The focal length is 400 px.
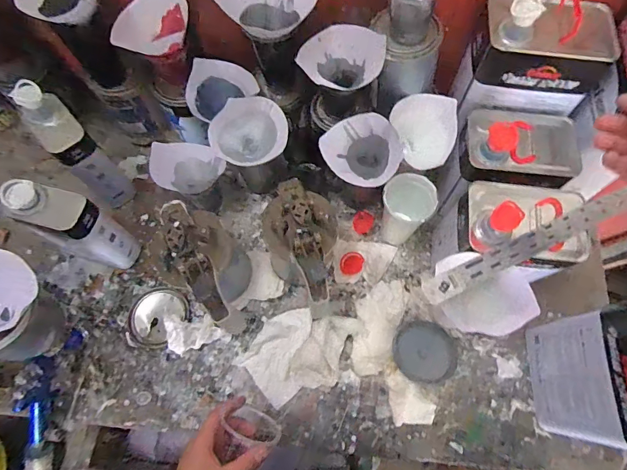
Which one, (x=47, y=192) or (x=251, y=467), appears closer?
(x=251, y=467)

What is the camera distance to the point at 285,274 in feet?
2.326

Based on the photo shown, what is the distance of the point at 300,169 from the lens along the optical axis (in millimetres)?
712

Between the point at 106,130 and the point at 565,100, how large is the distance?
808mm

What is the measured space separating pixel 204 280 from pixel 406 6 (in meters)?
0.466

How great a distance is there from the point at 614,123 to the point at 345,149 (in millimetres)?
368

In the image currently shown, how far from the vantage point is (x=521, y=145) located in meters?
0.581

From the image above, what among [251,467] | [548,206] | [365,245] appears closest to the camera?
[251,467]

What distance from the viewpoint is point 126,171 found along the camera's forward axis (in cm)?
81.8

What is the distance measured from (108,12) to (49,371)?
54.7 centimetres

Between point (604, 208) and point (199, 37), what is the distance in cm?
66.6

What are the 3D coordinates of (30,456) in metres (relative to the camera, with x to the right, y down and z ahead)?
(-0.425, 0.336, 0.626)

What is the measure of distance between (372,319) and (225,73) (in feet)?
1.725

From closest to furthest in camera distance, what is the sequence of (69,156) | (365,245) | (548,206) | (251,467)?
(251,467), (548,206), (69,156), (365,245)

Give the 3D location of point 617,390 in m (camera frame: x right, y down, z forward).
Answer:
(0.353, 0.181, 0.445)

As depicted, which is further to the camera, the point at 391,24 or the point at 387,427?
the point at 387,427

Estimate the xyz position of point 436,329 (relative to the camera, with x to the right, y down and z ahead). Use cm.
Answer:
(20.8, 16.0, 66.1)

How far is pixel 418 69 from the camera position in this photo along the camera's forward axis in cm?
61.5

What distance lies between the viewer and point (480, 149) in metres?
0.592

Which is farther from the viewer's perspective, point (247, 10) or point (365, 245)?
point (365, 245)

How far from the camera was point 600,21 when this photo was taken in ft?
1.776

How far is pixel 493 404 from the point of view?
2.093 ft

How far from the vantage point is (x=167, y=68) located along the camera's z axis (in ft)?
2.099
